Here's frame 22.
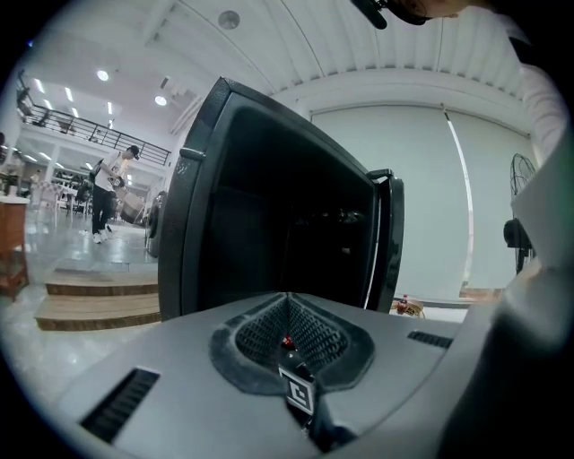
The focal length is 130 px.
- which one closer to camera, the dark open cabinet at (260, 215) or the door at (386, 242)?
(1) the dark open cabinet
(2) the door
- (2) the door
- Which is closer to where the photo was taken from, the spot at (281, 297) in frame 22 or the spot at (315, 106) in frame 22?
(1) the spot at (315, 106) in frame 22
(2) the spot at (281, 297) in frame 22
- (2) the spot at (281, 297) in frame 22
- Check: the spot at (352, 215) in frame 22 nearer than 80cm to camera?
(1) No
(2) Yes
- (2) Yes
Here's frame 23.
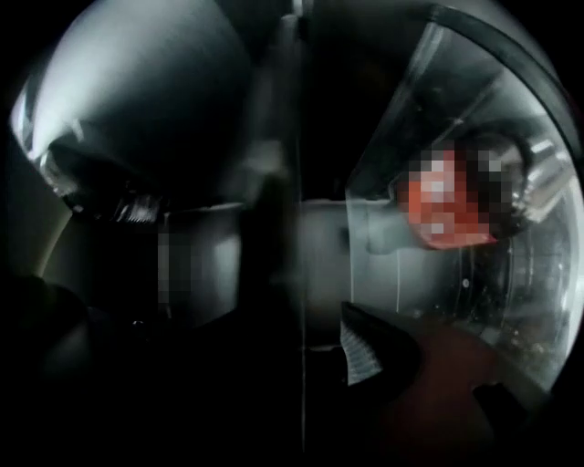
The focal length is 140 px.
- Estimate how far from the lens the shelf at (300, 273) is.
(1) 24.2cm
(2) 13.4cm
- (1) 24.2cm
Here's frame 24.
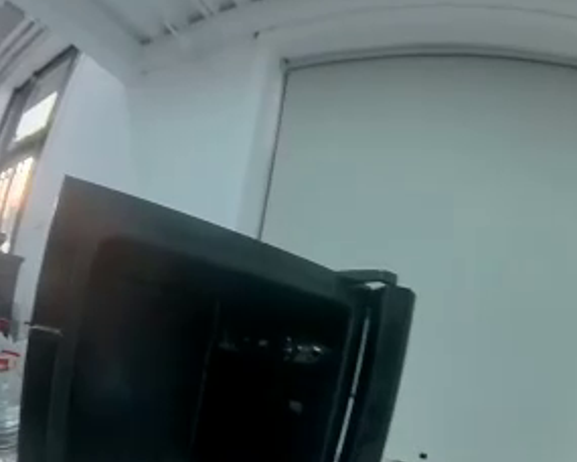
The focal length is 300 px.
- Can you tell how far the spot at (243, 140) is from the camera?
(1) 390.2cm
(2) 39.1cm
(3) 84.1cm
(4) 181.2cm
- (4) 181.2cm
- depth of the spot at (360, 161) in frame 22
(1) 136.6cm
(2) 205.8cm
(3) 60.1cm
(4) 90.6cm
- (1) 136.6cm
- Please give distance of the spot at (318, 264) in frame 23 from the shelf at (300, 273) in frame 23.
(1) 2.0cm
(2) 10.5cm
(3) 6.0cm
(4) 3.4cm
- (4) 3.4cm
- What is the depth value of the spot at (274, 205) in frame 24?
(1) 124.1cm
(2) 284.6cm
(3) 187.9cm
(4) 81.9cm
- (3) 187.9cm
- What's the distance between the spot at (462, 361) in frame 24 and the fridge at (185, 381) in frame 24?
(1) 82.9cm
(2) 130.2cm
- (2) 130.2cm
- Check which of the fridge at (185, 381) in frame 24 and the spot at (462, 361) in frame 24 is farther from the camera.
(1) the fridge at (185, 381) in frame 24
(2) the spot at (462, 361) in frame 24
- (2) the spot at (462, 361) in frame 24
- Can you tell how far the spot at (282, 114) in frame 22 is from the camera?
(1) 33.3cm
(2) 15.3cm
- (2) 15.3cm
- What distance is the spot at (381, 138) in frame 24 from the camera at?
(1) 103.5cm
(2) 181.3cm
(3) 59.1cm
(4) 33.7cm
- (2) 181.3cm
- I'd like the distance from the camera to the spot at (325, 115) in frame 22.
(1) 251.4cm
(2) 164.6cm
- (2) 164.6cm
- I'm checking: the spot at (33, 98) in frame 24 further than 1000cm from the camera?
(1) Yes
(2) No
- (2) No
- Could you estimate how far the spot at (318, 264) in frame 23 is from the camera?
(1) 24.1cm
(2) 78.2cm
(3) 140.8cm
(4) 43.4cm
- (1) 24.1cm
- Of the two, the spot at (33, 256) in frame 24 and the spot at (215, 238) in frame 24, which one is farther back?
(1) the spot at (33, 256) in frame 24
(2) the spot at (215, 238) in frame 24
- (1) the spot at (33, 256) in frame 24
